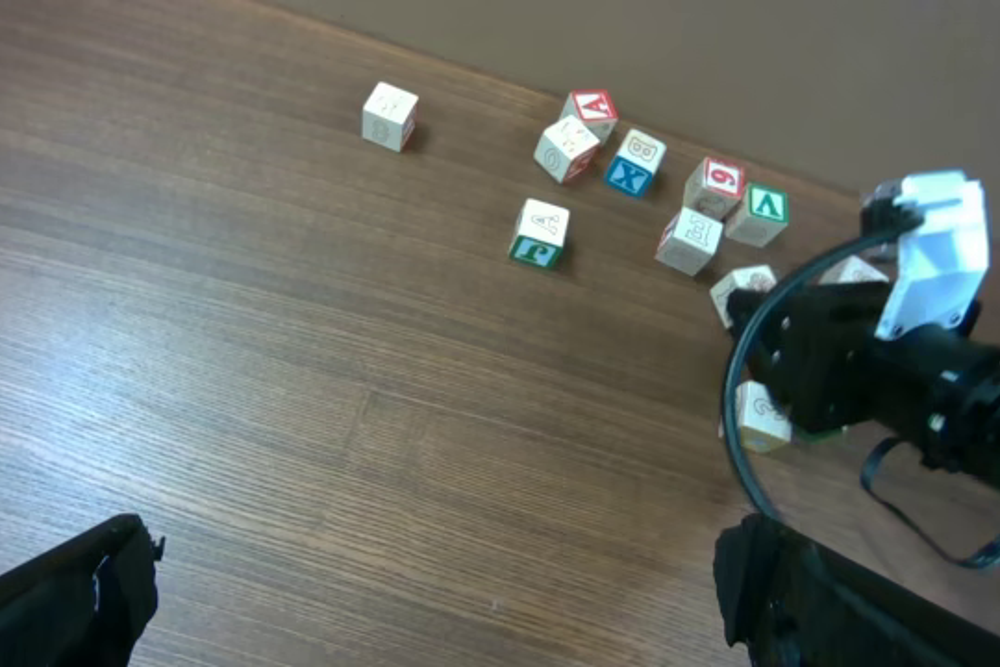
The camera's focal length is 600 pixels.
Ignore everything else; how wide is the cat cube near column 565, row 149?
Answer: approx. 0.039 m
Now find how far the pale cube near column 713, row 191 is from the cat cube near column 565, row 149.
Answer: approx. 0.110 m
